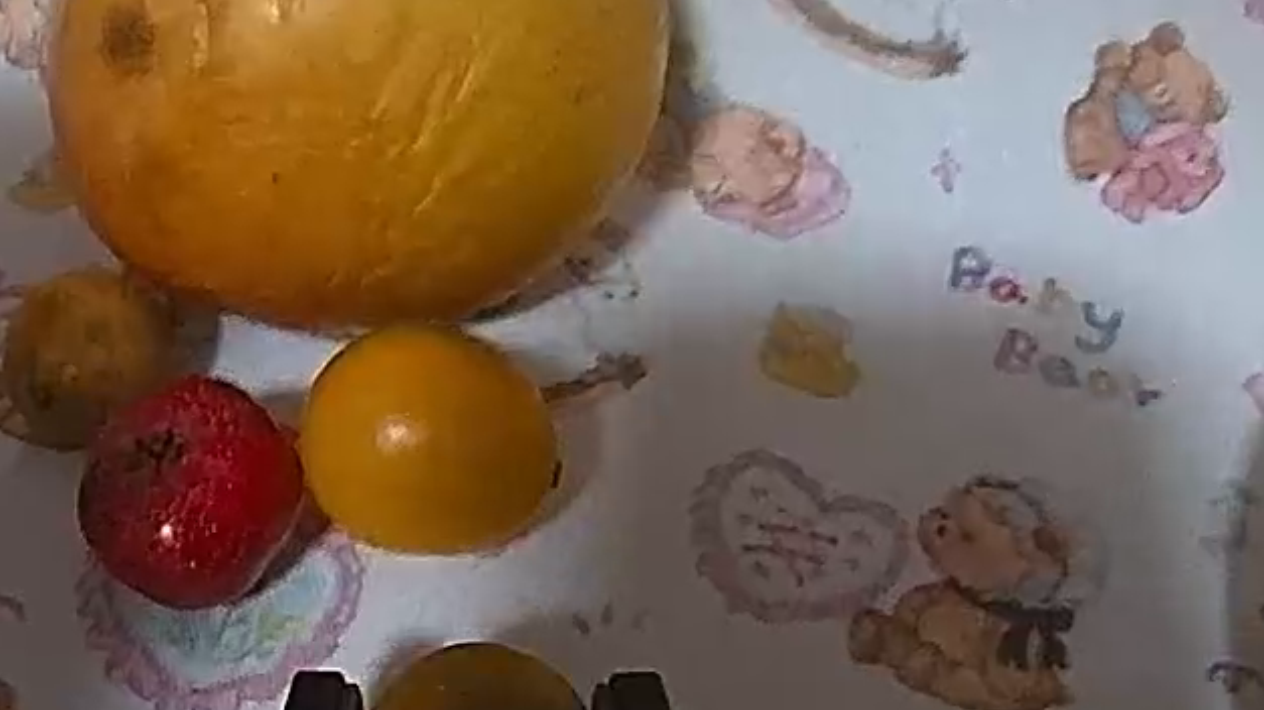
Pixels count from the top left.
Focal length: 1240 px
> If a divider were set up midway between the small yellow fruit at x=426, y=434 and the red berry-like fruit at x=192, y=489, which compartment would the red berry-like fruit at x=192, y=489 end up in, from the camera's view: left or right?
left
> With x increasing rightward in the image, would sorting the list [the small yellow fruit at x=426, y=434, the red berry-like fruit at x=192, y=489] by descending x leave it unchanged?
yes
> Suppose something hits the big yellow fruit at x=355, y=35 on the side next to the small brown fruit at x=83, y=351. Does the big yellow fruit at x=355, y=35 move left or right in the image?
right
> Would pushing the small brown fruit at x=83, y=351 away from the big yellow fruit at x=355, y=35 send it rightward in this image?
no
